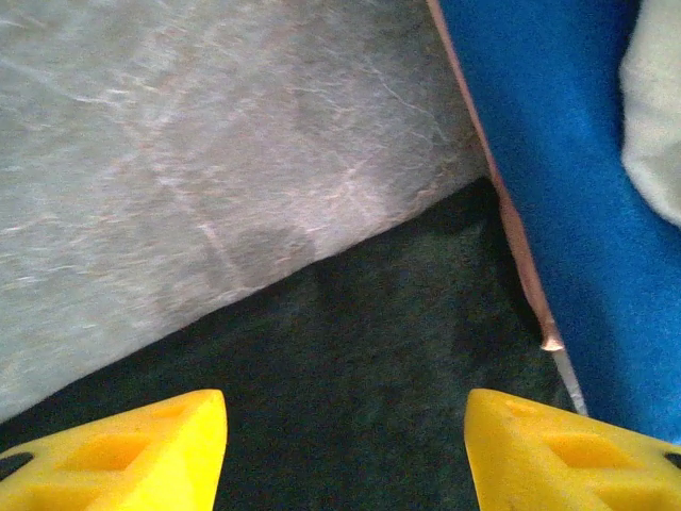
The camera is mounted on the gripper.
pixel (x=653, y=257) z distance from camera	95 mm
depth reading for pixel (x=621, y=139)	95 mm
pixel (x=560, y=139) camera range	96 mm
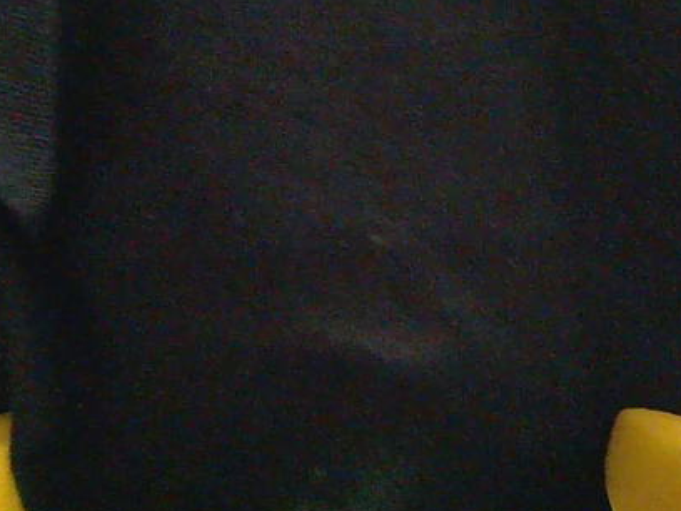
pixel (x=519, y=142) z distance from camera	104 mm
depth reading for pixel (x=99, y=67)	95 mm
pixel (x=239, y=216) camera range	97 mm
